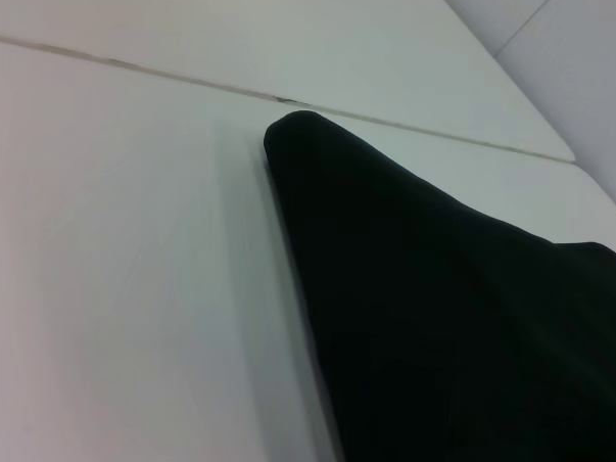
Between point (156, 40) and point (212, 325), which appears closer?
point (212, 325)

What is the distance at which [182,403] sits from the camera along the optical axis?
0.655ft

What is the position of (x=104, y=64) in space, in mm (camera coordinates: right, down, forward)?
(-97, -79, 297)

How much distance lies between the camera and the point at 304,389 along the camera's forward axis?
23.6cm

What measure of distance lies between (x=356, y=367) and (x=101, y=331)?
4.04 inches

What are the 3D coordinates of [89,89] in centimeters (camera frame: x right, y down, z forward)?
(-9.7, -6.3, 27.7)

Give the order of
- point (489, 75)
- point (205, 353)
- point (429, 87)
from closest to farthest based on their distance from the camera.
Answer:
point (205, 353) < point (429, 87) < point (489, 75)

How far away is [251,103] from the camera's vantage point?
358 millimetres

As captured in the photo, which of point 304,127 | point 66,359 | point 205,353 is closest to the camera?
point 66,359

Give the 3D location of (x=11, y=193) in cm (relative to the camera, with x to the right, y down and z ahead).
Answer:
(-10.2, -1.3, 21.4)

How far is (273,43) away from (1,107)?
0.23m

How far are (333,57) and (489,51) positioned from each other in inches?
16.28

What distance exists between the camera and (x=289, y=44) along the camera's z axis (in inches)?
17.56

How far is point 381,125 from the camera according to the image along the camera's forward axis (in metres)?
0.46

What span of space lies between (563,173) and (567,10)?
0.739 feet

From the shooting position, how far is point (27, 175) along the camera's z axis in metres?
0.22

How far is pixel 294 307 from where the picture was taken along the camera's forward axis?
264 millimetres

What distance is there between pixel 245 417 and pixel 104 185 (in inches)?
4.14

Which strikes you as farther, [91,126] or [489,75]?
[489,75]

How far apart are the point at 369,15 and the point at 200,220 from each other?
1.344 ft

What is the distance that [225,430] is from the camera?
20.2cm

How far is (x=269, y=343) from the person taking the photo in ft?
0.79

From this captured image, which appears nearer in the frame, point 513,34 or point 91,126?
point 91,126
